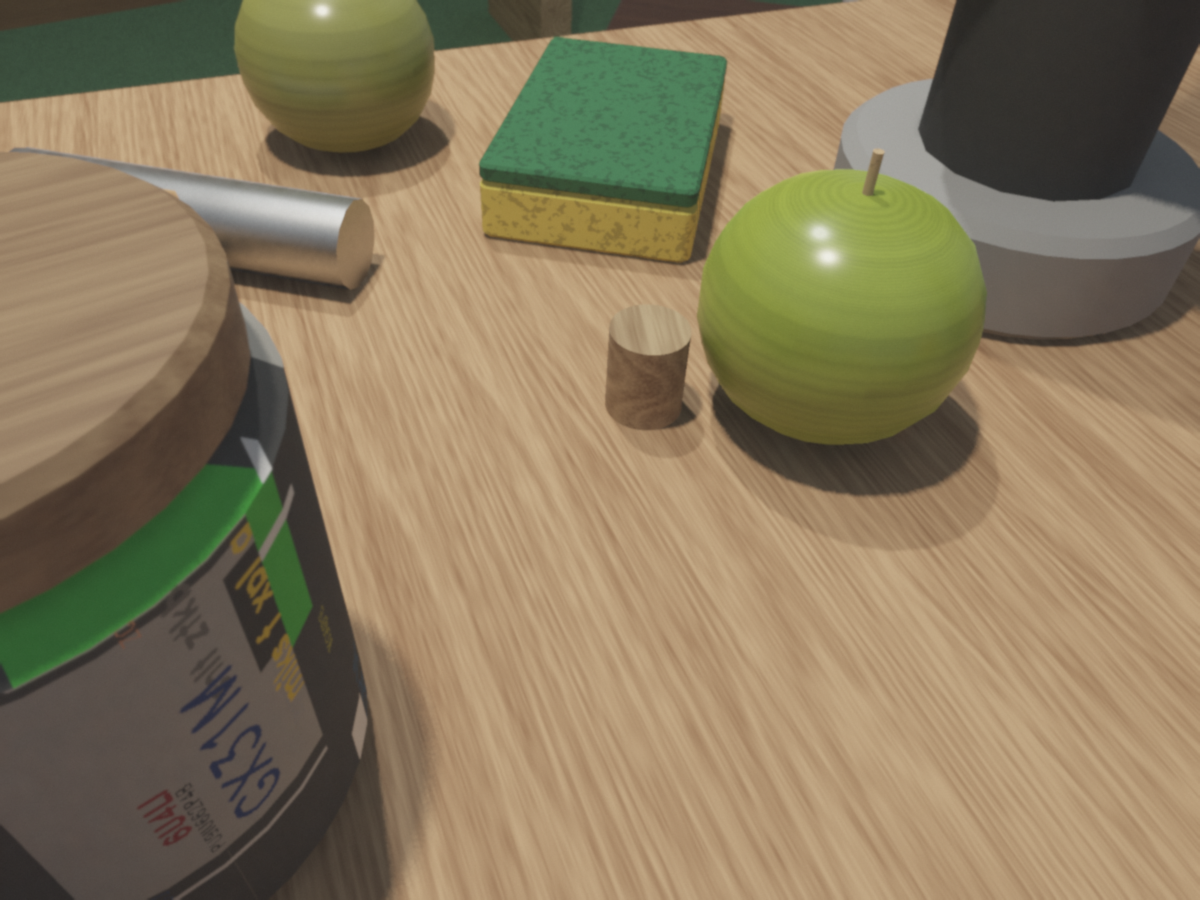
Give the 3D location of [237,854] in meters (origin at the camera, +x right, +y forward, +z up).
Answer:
(-0.054, 0.138, -0.060)

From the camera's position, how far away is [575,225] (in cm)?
29.6

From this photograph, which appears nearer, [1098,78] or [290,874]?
[290,874]

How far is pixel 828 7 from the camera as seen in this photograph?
1.539ft

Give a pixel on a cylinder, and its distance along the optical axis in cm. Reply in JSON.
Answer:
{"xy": [646, 366], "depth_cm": 22.9}

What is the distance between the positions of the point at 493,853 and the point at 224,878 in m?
0.046

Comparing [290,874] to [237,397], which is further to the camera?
[290,874]

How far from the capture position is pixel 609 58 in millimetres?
348

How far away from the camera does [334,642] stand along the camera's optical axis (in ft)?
0.490

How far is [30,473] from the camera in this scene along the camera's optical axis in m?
0.087

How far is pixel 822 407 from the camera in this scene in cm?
21.0

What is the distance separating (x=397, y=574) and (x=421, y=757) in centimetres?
4.5

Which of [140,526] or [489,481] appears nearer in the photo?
[140,526]

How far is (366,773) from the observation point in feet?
0.573

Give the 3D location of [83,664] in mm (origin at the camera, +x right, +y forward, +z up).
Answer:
(-54, 97, -23)

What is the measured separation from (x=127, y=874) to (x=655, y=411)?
0.507ft

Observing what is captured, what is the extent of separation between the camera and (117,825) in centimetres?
11.6

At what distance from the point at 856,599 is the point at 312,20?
24.3cm
